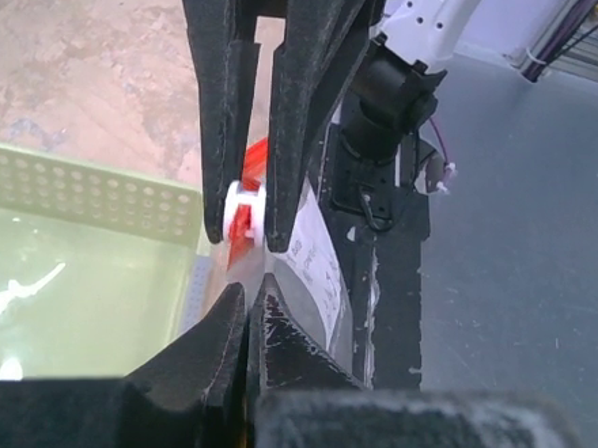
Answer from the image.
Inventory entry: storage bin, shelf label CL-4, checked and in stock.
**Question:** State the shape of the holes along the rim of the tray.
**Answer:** Small and round

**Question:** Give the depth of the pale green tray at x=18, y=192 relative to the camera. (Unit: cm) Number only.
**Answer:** 44.2

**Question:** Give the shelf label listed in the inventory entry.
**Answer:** The shelf label is CL-4.

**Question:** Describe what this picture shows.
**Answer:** Dark gripper fingers are around a small white piece near a red item and clear plastic, with a pale green tray on the left and another robot arm in the background.

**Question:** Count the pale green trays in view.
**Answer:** There is one pale green tray.

